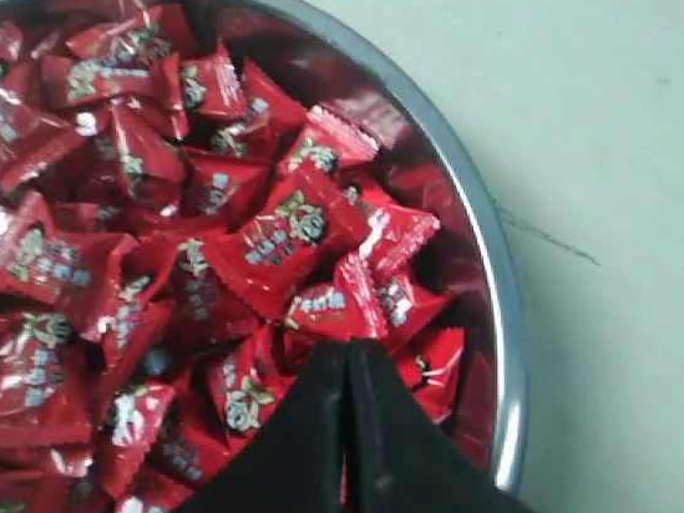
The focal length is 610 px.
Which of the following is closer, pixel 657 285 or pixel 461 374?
pixel 461 374

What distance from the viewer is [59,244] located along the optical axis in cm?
16.8

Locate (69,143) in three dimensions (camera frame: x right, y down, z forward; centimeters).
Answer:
(-8.0, -3.3, 18.2)

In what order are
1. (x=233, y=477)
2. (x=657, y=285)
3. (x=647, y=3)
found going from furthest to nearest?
(x=647, y=3)
(x=657, y=285)
(x=233, y=477)

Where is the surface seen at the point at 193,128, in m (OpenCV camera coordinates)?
(-0.048, -0.042, 0.199)

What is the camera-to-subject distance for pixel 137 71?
18.8 cm

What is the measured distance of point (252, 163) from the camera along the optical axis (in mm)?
196

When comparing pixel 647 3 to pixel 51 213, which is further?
pixel 647 3

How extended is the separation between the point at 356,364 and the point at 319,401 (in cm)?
1.3

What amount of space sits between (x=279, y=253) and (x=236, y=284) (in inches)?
0.66

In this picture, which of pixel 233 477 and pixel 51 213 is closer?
pixel 233 477

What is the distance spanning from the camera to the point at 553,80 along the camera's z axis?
218 mm

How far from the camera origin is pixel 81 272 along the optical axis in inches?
6.66

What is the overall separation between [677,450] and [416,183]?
0.11 m

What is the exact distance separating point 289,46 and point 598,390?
14.6 centimetres

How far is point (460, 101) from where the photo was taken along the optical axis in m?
0.22

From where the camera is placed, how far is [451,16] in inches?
8.86

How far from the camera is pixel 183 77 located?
19.7 centimetres

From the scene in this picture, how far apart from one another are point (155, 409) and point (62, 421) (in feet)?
0.08

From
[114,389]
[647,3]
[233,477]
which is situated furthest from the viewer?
[647,3]

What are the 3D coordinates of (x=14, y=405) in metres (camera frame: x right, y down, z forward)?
(-0.085, 0.038, 0.165)

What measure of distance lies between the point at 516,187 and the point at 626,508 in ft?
0.34

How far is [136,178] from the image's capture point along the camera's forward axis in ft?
0.59
